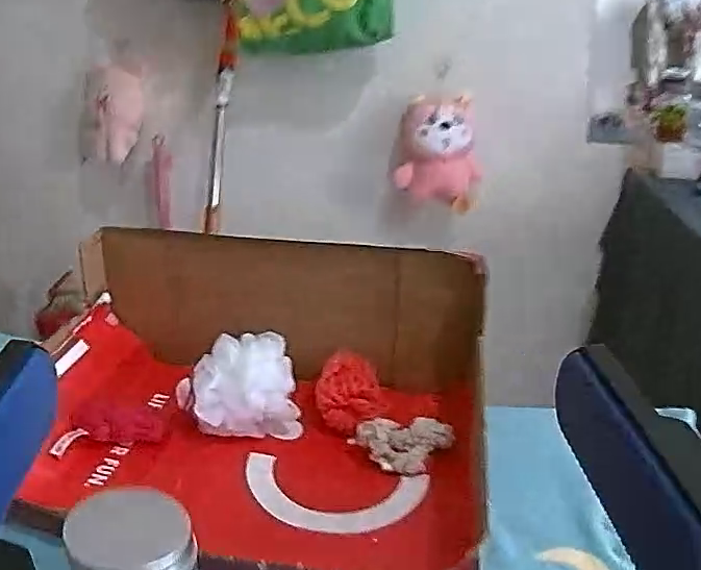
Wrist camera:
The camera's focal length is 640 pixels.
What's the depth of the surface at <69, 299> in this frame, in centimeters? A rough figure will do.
166 cm
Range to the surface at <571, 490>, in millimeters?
465 mm
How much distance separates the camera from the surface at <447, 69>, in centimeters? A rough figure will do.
132 cm
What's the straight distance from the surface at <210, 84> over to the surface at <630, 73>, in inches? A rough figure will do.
38 in
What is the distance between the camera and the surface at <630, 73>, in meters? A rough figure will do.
1.26 m
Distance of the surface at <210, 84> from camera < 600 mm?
nope
